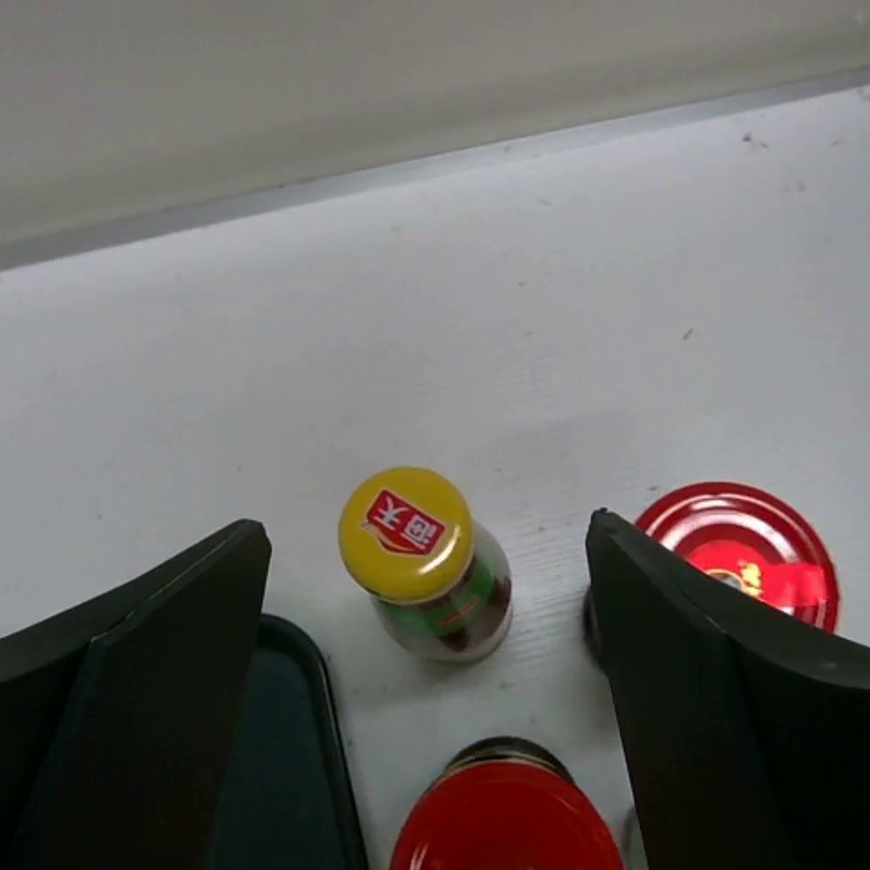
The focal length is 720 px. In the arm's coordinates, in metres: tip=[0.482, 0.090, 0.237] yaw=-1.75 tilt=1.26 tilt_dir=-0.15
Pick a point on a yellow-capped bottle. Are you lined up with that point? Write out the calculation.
Yellow-capped bottle: at (415, 542)
Where the gripper would land if lowered vertically: (438, 559)
Error right in the picture: about -0.005 m
Error up in the picture: about 0.004 m
Picture right, in the arm's axes = (cos(yaw), sin(yaw)) = (cos(-1.75), sin(-1.75)) = (-0.178, -0.984)
Picture up, in the arm's axes = (-sin(yaw), cos(yaw)) = (0.984, -0.178)
Move = error right * picture right + error up * picture up = -0.005 * (-0.178, -0.984) + 0.004 * (0.984, -0.178) = (0.005, 0.004) m
New position = tip + move = (0.482, 0.090) + (0.005, 0.004) = (0.487, 0.094) m
Length of the move = sqrt(0.005^2 + 0.004^2) = 0.006 m
Lined up (within 0.02 m)? 0.006 < 0.02, so yes
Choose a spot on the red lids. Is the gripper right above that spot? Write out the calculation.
Red lids: at (736, 553)
Where the gripper would land if lowered vertically: (438, 559)
Error right in the picture: about 0.086 m
Error up in the picture: about 0.012 m
Picture right, in the arm's axes = (cos(yaw), sin(yaw)) = (cos(-1.75), sin(-1.75)) = (-0.178, -0.984)
Picture up, in the arm's axes = (-sin(yaw), cos(yaw)) = (0.984, -0.178)
Move = error right * picture right + error up * picture up = 0.086 * (-0.178, -0.984) + 0.012 * (0.984, -0.178) = (-0.003, -0.087) m
New position = tip + move = (0.482, 0.090) + (-0.003, -0.087) = (0.479, 0.003) m
Length of the move = sqrt((-0.003)^2 + (-0.087)^2) = 0.087 m
Lined up (within 0.02 m)? 0.087 >= 0.02, so no
